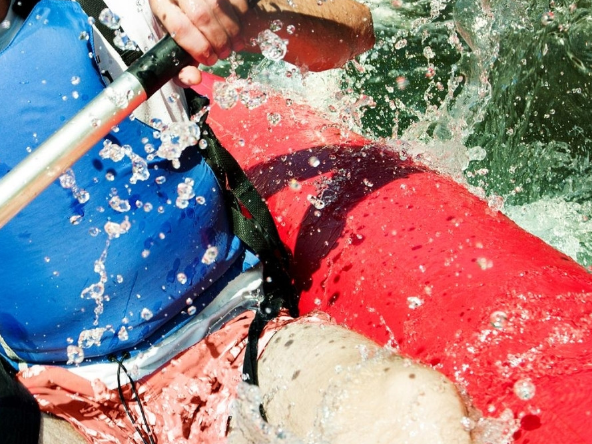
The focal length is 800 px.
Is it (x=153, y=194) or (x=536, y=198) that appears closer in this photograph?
(x=153, y=194)

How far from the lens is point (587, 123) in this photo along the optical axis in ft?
14.7

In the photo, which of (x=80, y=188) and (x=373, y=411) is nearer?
(x=373, y=411)

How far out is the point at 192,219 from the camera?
1761 mm

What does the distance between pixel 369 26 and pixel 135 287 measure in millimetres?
887

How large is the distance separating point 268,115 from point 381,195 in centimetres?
78

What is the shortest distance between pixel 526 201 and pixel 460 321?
2.20m

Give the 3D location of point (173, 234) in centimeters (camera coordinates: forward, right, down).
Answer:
(173, -27, 3)

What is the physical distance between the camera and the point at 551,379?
1403 mm

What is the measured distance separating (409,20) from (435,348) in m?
5.48

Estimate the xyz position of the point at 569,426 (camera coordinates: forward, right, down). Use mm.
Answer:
(1317, 394, 296)

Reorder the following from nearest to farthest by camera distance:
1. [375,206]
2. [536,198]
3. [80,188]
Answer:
1. [80,188]
2. [375,206]
3. [536,198]

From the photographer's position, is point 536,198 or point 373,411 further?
point 536,198

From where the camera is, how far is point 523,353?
149cm

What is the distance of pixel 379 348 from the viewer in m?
1.55

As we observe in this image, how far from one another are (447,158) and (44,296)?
184cm

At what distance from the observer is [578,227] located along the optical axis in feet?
11.5

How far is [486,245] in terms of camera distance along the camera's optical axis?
5.88 feet

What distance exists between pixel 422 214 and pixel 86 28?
2.92 feet

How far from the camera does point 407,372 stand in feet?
4.68

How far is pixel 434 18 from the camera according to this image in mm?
6704

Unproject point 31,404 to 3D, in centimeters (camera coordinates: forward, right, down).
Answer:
(168, -56, 39)

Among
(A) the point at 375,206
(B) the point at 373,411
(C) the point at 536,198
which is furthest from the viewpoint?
(C) the point at 536,198
